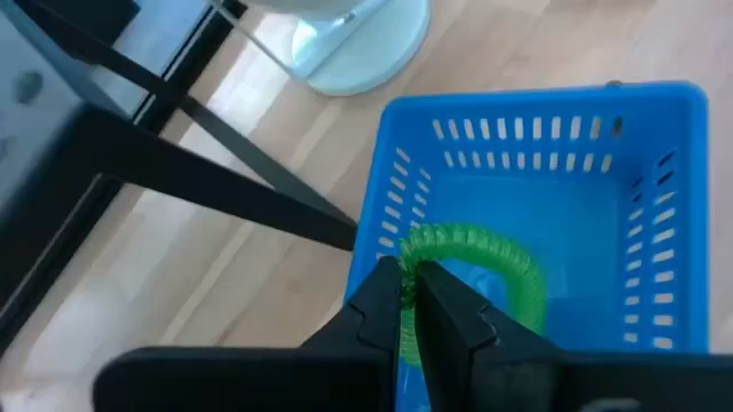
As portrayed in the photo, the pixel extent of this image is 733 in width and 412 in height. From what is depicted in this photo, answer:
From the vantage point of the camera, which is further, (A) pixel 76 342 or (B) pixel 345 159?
(A) pixel 76 342

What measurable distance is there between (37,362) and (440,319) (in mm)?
394

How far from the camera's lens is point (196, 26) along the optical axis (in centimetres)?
32.3

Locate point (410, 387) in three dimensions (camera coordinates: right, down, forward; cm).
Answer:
(2.0, 8.7, 18.0)

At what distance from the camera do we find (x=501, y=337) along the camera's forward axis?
0.062 meters

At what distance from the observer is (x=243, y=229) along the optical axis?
25.9 centimetres

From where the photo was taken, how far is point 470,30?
0.228 meters

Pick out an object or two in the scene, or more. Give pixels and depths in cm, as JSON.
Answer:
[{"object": "blue slotted basket", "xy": [641, 149], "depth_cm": 14.3}]

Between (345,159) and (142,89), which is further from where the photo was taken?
(142,89)

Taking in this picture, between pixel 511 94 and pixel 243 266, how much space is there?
0.637 feet

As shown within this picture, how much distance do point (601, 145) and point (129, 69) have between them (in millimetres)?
321

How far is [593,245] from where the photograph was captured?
0.546 feet

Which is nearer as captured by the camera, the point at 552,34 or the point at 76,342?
the point at 552,34

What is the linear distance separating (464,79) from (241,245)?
7.12 inches

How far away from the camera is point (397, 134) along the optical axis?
0.173 m

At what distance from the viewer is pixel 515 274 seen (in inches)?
4.22

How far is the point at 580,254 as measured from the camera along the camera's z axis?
16.7 centimetres

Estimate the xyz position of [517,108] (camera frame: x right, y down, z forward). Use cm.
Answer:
(5.8, -4.0, 14.6)
